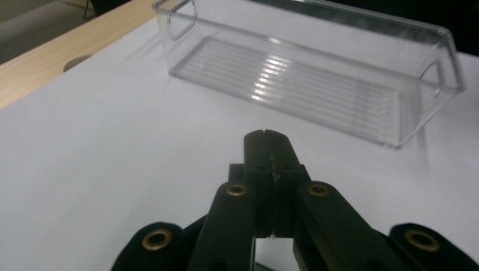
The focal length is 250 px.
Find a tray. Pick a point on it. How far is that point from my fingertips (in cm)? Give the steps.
Where the fingertips would meet: at (260, 151), depth: about 11.4 cm
Tray: at (351, 68), depth: about 18.1 cm
Ahead = object depth - fingertip depth = 18.1 - 11.4 = 6.7 cm
Right of the fingertips: about 7.4 cm
Down from the fingertips: about -5.8 cm
Total distance = sqrt(ahead^2 + right^2 + down^2) = sqrt(6.7^2 + 7.4^2 + (-5.8)^2) = 11.5 cm
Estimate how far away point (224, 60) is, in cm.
28.8
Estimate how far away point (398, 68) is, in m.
0.251
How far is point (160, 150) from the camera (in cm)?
20.7
